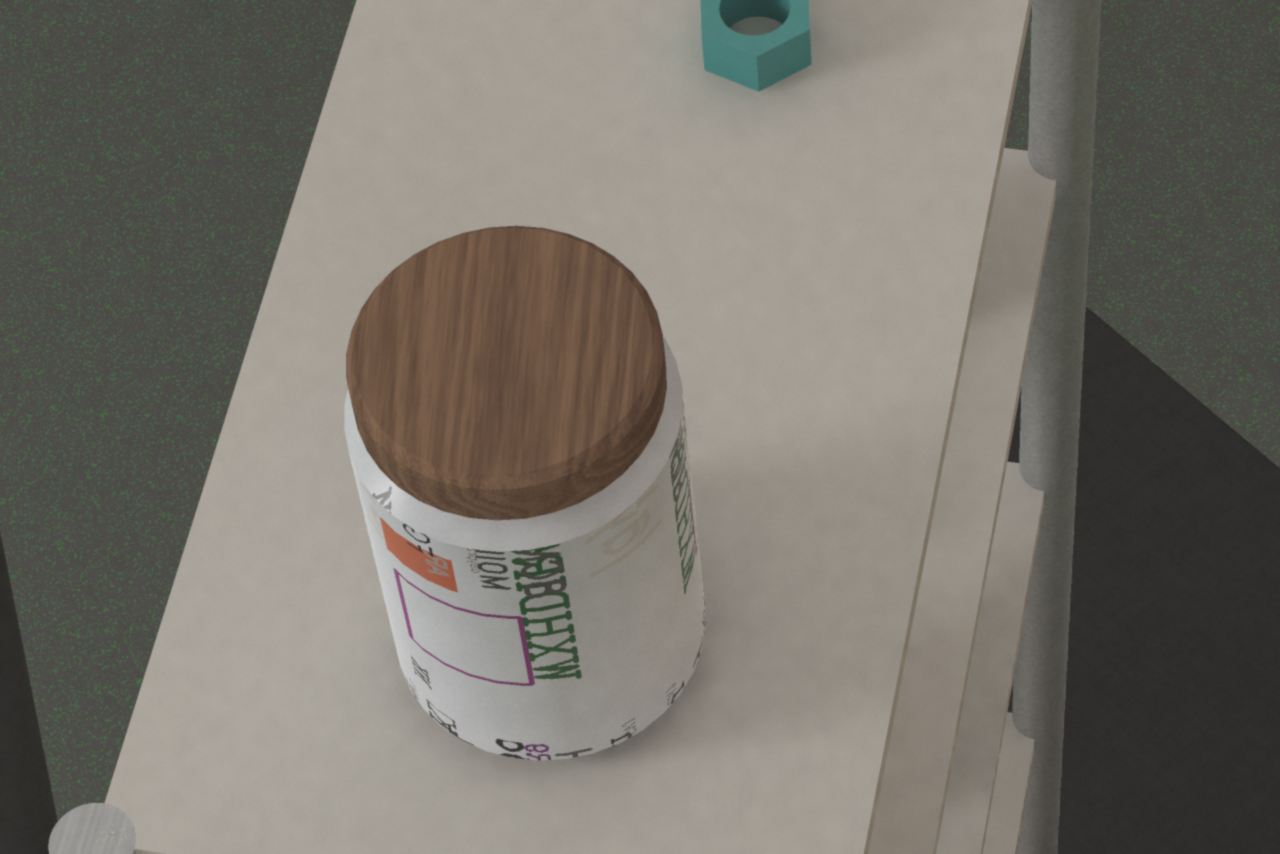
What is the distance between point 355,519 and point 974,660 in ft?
1.291

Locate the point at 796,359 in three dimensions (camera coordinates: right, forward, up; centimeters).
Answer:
(3.5, 86.7, 1.5)

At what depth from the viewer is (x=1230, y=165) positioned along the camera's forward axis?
108.21 inches

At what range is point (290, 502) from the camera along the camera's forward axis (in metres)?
0.855

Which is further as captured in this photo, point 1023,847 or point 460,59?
point 1023,847

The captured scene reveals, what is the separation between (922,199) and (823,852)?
0.559 ft

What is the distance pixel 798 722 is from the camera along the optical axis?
2.675 ft

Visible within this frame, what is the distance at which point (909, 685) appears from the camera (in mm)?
1009

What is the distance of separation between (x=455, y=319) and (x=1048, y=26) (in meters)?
0.343

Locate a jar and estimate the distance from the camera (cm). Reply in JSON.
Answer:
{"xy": [527, 490], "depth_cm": 72.5}

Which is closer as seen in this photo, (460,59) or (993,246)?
(460,59)

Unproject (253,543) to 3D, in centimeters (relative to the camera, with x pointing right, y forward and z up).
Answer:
(-8.6, 85.0, -2.6)

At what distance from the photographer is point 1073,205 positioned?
110.7 cm

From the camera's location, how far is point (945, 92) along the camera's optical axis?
906mm

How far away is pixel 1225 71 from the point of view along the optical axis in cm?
279.6

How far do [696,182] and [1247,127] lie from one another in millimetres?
1925

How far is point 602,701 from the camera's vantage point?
0.792 metres

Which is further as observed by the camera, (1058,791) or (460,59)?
(1058,791)
